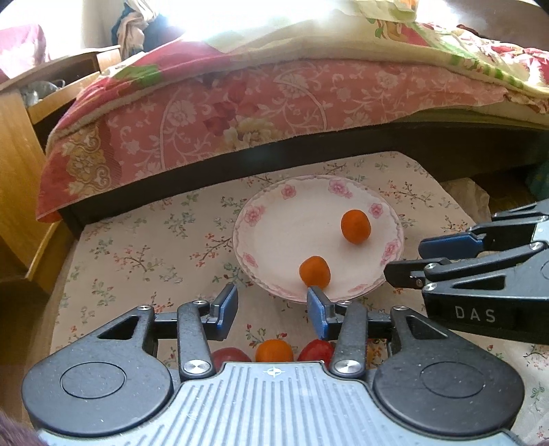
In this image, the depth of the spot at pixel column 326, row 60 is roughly 32.9 centimetres.
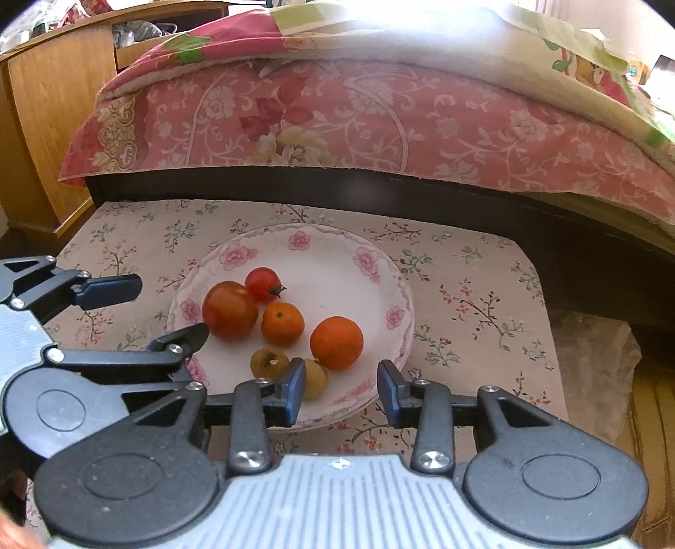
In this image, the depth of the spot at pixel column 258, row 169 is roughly 32.2 centimetres.
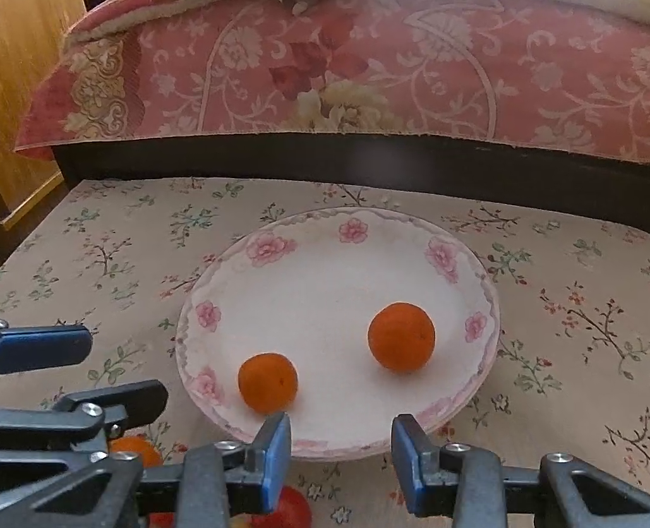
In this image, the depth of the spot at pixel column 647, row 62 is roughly 25.8 centimetres.
